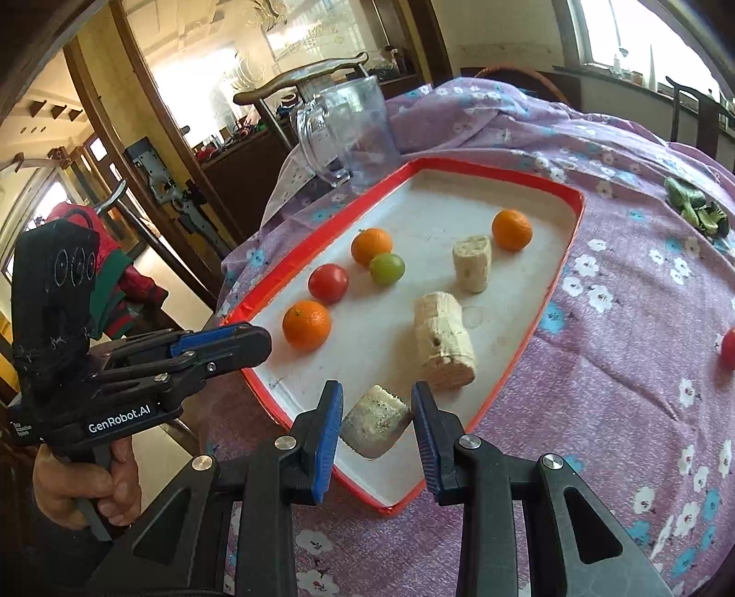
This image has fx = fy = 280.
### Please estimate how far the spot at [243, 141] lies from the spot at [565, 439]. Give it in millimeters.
1254

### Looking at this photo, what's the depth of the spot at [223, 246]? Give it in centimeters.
112.6

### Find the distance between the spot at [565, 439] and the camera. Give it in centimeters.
12.1

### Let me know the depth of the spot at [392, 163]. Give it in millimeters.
322

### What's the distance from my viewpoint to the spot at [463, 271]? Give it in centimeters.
18.6

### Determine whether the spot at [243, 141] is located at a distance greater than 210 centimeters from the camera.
no

